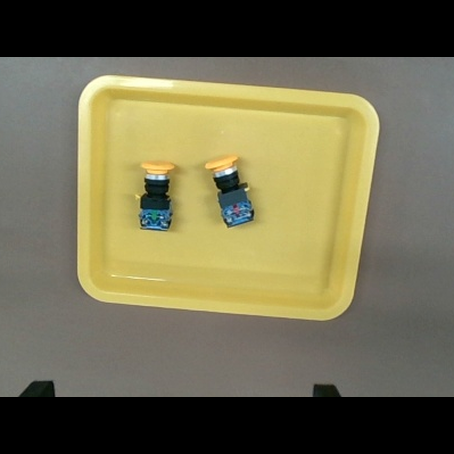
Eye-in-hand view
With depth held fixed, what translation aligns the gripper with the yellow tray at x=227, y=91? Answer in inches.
0.9 in to the right / 7.0 in up.

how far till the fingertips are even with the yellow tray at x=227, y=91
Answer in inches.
13.2 in.

